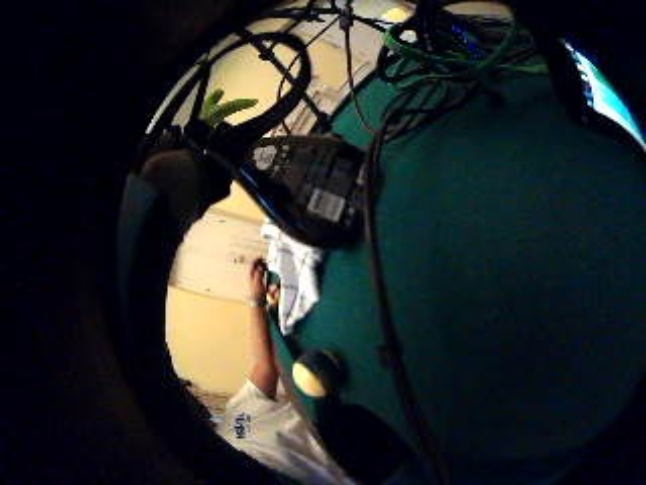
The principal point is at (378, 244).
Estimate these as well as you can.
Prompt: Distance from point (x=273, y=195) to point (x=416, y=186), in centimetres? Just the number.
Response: 12.6

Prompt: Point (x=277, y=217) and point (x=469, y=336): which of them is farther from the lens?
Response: point (x=277, y=217)

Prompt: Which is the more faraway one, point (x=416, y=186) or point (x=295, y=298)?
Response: point (x=295, y=298)

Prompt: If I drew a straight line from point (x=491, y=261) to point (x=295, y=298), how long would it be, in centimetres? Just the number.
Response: 28.2

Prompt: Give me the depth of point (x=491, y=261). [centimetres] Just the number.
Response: 7.9

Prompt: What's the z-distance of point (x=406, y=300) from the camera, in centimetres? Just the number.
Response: 11.8

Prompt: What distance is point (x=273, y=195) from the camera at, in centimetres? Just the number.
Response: 11.8

